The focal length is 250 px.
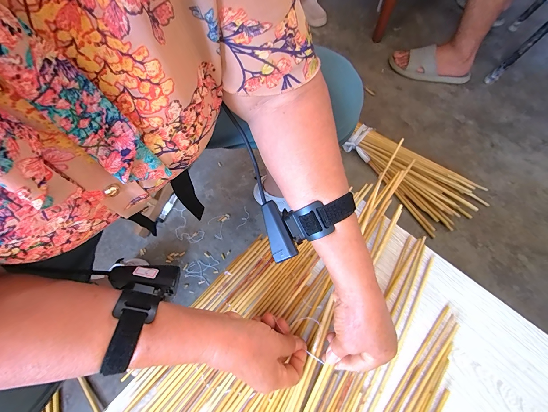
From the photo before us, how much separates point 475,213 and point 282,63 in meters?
0.805

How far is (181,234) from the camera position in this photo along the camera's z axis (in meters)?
0.730

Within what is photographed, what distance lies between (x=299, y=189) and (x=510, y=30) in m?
1.486

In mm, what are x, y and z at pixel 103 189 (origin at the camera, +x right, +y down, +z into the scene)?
(-136, -13, 203)

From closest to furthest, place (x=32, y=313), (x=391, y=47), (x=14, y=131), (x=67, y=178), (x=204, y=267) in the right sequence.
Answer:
(x=14, y=131)
(x=67, y=178)
(x=32, y=313)
(x=204, y=267)
(x=391, y=47)

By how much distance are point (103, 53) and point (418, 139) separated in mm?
934

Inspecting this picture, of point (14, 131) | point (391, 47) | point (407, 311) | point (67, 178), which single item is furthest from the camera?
point (391, 47)

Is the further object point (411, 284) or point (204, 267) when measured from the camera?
point (204, 267)

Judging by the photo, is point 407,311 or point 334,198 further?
point 407,311

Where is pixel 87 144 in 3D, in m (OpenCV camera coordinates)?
(-0.126, -0.042, 0.173)

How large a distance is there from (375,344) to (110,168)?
28.0cm

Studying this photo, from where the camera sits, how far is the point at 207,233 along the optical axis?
2.397 feet

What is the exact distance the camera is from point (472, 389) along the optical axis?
0.319 m

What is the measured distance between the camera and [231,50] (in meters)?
0.202

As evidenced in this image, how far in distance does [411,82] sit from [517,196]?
52.0cm

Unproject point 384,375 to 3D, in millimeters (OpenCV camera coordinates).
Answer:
(138, 212, 319)

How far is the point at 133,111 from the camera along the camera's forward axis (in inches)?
7.24

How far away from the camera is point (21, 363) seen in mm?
191

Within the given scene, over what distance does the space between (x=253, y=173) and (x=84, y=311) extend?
61.8 centimetres

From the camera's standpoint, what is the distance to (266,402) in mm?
305

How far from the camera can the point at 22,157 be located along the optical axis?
14.0 centimetres

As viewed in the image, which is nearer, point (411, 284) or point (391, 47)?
point (411, 284)

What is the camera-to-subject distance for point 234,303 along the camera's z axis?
35.2 centimetres
